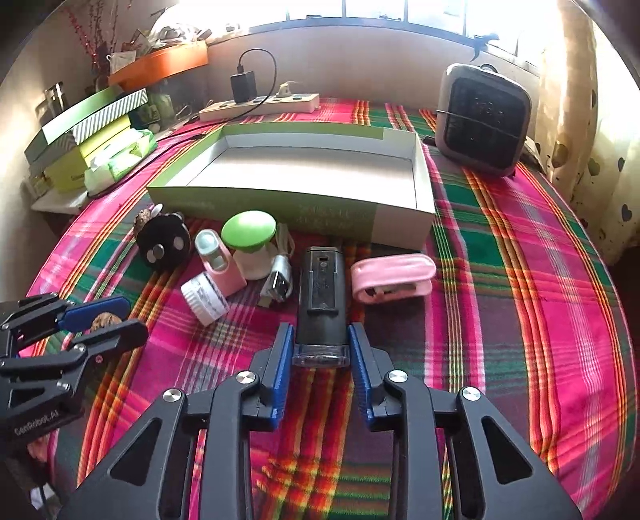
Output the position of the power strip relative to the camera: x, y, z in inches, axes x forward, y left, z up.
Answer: (15.4, 4.1, 11.9)
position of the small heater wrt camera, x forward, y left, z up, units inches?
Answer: (7.7, -7.3, 6.6)
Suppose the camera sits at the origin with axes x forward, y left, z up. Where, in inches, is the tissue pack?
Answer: (10.3, 12.1, 6.6)
